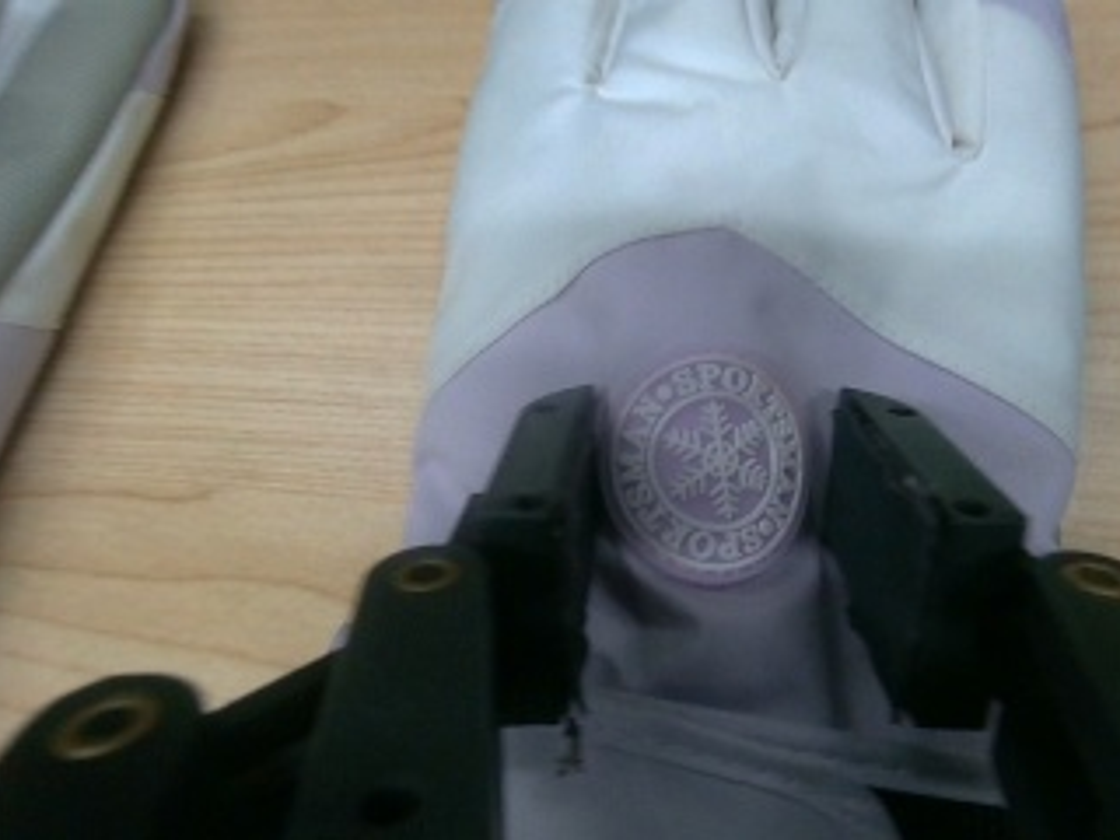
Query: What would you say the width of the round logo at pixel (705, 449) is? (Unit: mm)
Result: 25 millimeters
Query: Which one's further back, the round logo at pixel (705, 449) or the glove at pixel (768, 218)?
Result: The glove
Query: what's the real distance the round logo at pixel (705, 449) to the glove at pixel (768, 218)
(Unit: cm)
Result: 4.4 centimeters
